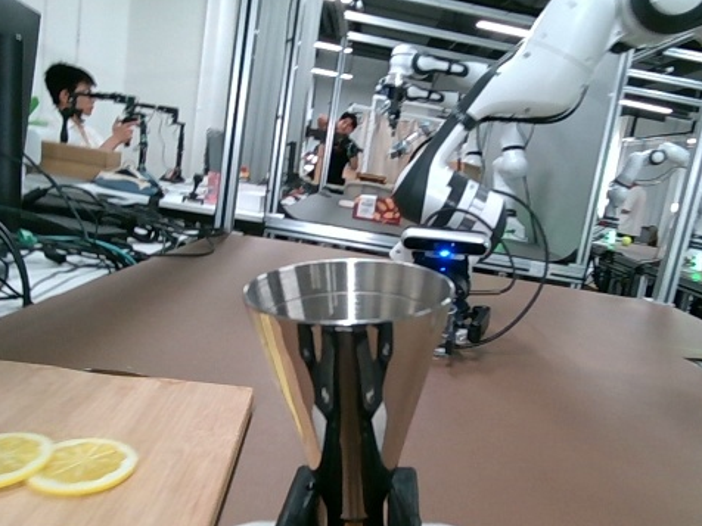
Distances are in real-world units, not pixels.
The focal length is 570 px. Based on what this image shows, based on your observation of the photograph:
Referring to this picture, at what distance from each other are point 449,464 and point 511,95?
554 mm

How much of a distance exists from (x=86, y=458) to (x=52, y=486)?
0.110 feet

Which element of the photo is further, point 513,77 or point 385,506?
point 513,77

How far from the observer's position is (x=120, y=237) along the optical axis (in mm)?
1132

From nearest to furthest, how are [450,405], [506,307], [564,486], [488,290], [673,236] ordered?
[564,486] < [450,405] < [506,307] < [488,290] < [673,236]

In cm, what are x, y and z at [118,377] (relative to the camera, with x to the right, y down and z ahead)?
(-19.1, 9.5, 48.0)

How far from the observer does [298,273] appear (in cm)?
15.4

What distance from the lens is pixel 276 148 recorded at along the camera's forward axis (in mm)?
2168

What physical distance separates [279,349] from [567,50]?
790 millimetres

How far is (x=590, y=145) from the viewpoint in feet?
7.247

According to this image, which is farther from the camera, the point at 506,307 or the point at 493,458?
the point at 506,307

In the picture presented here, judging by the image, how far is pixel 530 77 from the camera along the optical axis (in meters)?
0.788

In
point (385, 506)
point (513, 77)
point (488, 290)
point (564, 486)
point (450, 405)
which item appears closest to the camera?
point (385, 506)

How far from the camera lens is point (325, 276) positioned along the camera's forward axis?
0.157 m

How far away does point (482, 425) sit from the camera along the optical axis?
0.526m

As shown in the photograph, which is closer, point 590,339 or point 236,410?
point 236,410

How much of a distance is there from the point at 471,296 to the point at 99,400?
0.836 m

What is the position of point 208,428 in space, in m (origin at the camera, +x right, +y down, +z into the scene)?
(-0.101, 0.118, 0.412)

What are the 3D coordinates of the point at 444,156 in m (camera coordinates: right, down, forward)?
(0.137, -0.154, 0.831)

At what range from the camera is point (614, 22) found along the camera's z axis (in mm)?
783

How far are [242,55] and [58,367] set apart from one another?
1.119 metres

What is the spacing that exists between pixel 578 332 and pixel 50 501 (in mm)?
867

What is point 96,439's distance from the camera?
0.371 meters
